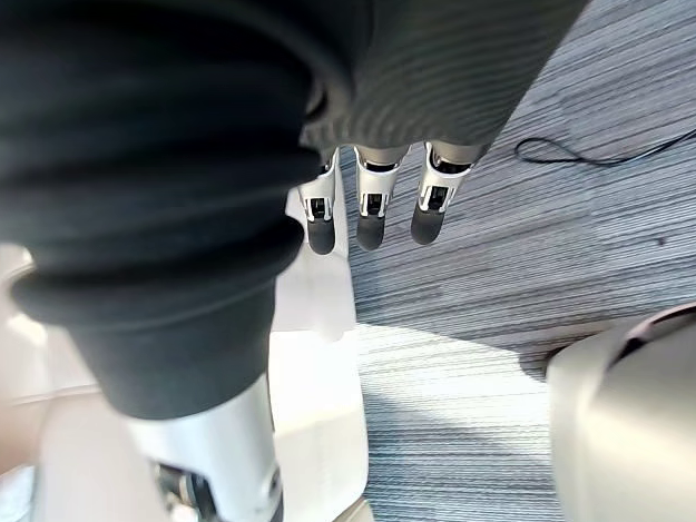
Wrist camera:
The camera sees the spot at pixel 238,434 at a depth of six centimetres.
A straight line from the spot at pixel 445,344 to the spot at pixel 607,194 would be thirty-two centimetres long.
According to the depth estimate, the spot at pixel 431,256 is fifty-nine centimetres from the camera.
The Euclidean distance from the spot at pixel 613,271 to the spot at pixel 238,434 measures fifty-six centimetres.
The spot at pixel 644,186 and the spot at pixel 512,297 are twenty-three centimetres apart.
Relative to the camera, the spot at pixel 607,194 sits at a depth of forty-nine centimetres.
